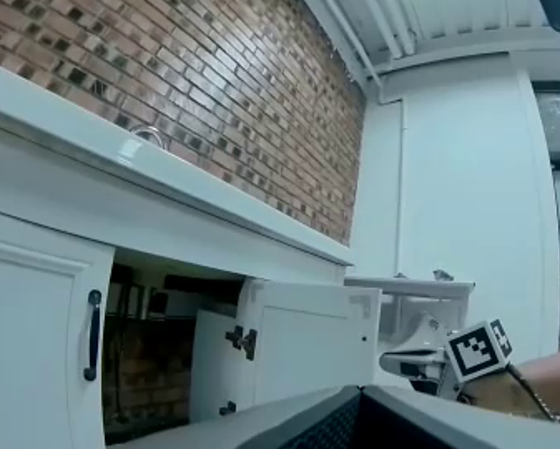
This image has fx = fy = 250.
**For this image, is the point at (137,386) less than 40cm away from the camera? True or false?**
False

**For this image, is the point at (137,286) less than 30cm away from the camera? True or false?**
False

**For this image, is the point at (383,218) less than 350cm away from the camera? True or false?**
True

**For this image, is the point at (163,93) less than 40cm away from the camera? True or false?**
False

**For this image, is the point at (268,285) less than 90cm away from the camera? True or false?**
True

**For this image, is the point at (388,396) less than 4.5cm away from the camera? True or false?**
False

